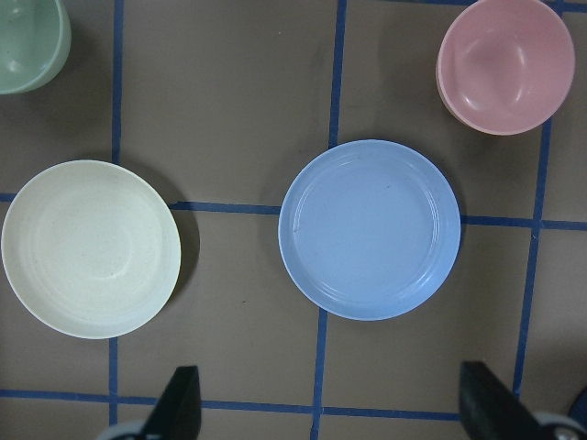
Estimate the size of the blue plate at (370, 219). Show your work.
Physical size: about 20.2 cm
Edges: (279, 230), (459, 230)
Size in the image = 459 - 279 = 180 px
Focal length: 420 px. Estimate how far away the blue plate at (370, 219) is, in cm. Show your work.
Depth = focal length * physical size / size in the image = 420 * 20.2 / 180 = 47.1 cm
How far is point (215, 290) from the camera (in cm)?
50.0
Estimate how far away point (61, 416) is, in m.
0.52
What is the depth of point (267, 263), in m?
0.50
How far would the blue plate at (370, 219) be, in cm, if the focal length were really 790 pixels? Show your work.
Depth = focal length * physical size / size in the image = 790 * 20.2 / 180 = 88.7 cm
